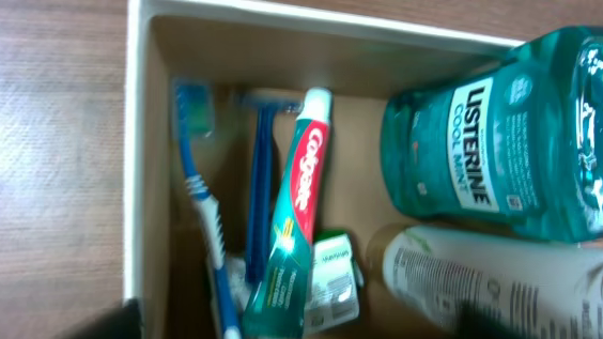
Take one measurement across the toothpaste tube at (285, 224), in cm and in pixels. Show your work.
True size ~ 12.9 cm
Edges: (271, 336), (301, 111)
Size in the image = sqrt((301 - 271)**2 + (336 - 111)**2) = 227 px
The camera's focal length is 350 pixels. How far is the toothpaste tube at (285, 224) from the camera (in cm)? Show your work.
Distance = focal length * true size / size in the image = 350 * 12.9 / 227 = 19.9 cm
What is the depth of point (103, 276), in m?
0.200
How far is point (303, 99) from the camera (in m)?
0.221
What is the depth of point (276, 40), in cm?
13.9
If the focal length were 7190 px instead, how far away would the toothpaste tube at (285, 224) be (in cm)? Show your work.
Distance = focal length * true size / size in the image = 7190 * 12.9 / 227 = 408.6 cm
